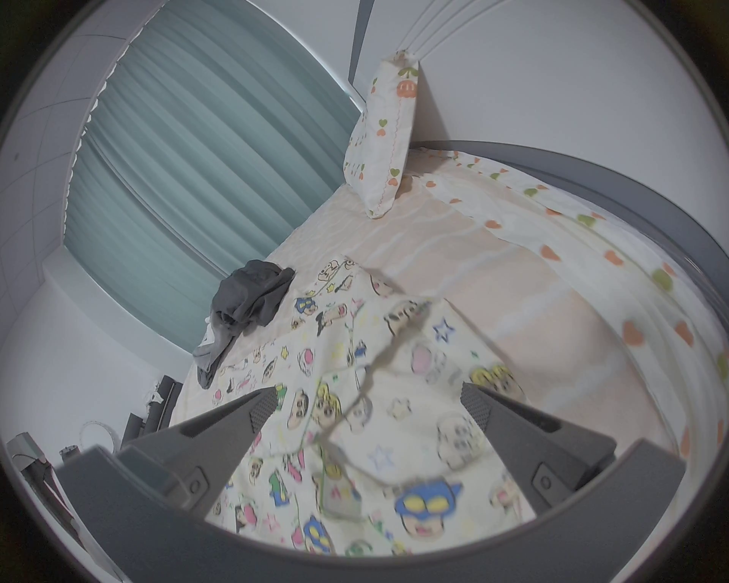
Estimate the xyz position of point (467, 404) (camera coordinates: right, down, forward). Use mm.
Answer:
(51, 56, 82)

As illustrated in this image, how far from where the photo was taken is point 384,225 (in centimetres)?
40.6

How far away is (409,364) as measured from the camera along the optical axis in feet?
0.593

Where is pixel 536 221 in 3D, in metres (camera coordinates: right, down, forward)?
(0.201, -0.082, 0.175)

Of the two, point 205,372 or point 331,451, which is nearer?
point 331,451

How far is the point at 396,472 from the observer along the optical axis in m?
0.124

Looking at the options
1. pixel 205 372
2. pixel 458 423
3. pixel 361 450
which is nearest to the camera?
pixel 458 423

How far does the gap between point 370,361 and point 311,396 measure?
0.100 metres

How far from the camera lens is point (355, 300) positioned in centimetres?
26.1

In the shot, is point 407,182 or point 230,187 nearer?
point 407,182

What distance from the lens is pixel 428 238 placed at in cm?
28.0

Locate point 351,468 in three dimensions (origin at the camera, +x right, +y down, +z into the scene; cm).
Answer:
(-1.1, 16.2, 14.3)

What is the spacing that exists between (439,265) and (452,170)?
1.027 ft

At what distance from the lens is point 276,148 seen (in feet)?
3.549

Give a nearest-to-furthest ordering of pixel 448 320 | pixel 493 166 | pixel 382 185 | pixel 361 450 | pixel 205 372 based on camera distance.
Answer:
pixel 361 450 → pixel 448 320 → pixel 493 166 → pixel 382 185 → pixel 205 372

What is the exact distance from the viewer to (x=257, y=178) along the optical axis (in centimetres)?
117.1

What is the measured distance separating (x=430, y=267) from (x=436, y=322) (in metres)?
0.080

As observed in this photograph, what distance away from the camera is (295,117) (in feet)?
3.287

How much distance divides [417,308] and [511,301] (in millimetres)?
91

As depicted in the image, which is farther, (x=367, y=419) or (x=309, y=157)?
(x=309, y=157)

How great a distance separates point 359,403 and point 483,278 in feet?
0.591

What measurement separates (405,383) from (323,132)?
154.2 cm

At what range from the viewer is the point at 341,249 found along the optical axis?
46.3 centimetres
